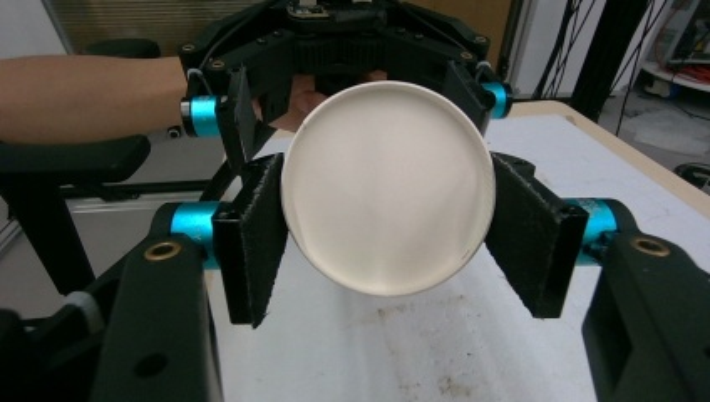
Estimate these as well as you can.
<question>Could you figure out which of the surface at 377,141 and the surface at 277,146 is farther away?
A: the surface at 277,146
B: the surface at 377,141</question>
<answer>A</answer>
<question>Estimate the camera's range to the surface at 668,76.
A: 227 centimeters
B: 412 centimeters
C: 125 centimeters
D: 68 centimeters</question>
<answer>A</answer>
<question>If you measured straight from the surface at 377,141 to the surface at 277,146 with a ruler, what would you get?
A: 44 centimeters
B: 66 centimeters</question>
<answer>A</answer>
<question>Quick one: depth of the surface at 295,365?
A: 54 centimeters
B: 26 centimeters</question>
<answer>B</answer>
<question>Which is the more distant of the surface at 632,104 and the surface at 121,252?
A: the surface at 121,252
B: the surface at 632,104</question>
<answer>B</answer>
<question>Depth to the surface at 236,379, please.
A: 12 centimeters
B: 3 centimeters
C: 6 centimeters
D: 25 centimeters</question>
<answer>D</answer>
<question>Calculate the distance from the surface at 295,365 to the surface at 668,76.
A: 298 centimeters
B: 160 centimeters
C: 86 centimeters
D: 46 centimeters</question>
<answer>A</answer>
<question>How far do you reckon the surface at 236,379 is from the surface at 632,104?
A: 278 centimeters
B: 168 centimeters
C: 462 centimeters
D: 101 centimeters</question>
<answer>A</answer>
